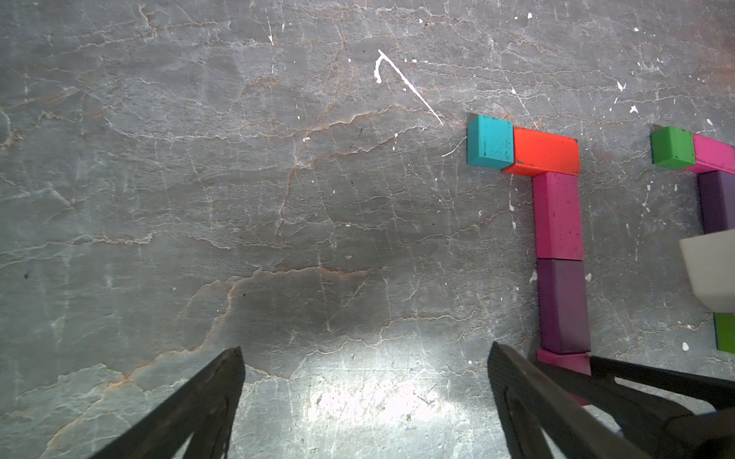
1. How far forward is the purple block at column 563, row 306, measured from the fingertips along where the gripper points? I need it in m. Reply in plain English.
The forward distance from the fingertips along the approach axis to the purple block at column 563, row 306 is 0.072 m.
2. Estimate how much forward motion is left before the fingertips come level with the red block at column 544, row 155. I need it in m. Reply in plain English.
The gripper's remaining advance to be level with the red block at column 544, row 155 is 0.130 m.
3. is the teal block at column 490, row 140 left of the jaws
Nope
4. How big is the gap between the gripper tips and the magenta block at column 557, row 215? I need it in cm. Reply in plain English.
The separation between the fingertips and the magenta block at column 557, row 215 measures 17.8 cm.
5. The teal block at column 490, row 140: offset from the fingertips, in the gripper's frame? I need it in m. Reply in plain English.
The hand-frame displacement from the fingertips to the teal block at column 490, row 140 is 0.089 m to the right, 0.052 m up and 0.126 m forward.
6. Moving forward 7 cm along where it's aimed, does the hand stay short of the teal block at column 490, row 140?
Yep
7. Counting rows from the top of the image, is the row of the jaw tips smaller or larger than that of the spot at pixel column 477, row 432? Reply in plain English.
The row number is smaller for the jaw tips.
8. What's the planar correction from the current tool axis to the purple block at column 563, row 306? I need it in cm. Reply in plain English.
To line the gripper up with the purple block at column 563, row 306 in its own frame, it should move 13.9 cm to the right and 4.5 cm down.
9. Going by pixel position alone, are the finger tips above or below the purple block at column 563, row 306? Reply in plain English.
In the frame, the finger tips are below the purple block at column 563, row 306.
